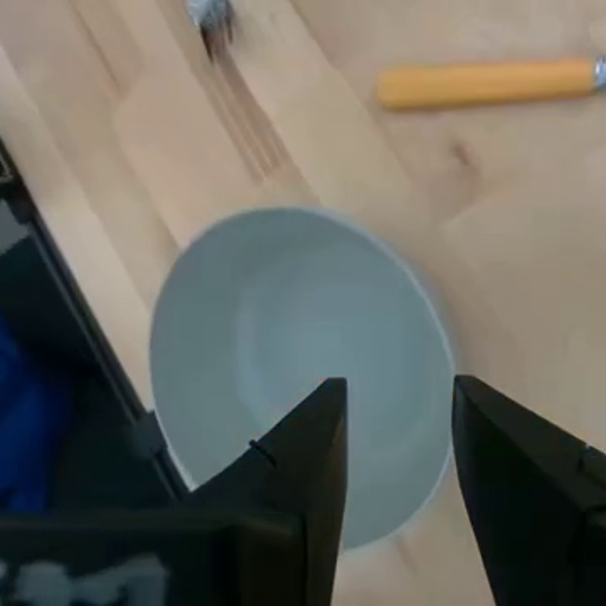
Q1. In a list sorted by increasing x-coordinate, would an object exactly at the image centre come after or before the orange handle?
A1. before

Q2. Suppose a robot must pull the orange handle, not push it, so it lines up with the image centre. Which side of the orange handle should the gripper hold, left or right?
A2. left

